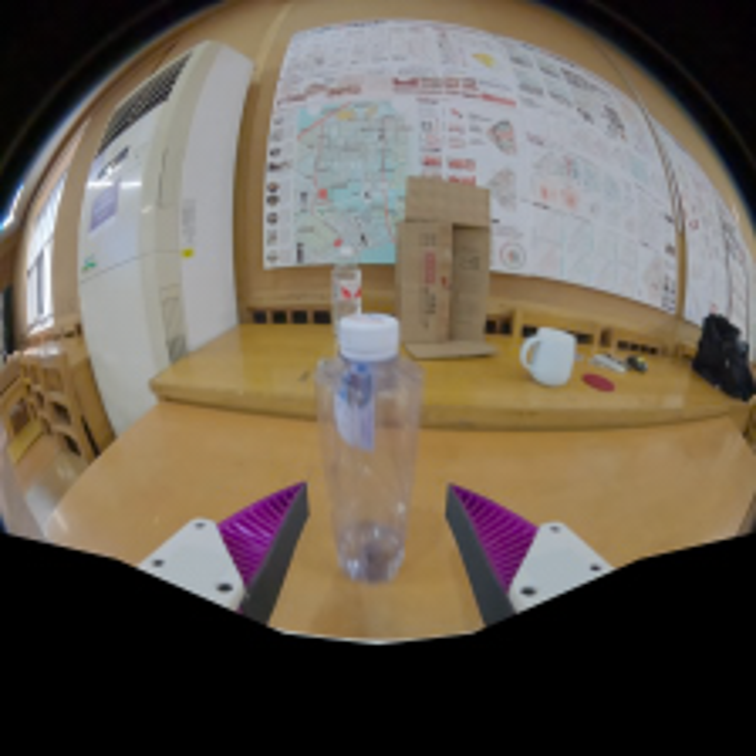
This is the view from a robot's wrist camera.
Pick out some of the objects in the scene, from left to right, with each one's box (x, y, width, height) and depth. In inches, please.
- wooden chair: [246, 290, 149, 34]; 36.8 in
- clear plastic bottle: [317, 314, 105, 266]; 5.7 in
- clear plastic bottle: [331, 243, 30, 91]; 25.4 in
- cardboard box: [395, 176, 101, 182]; 23.7 in
- wooden chair: [486, 307, 30, 27]; 34.8 in
- wooden chair: [513, 304, 88, 44]; 32.6 in
- white mug: [520, 327, 57, 58]; 18.7 in

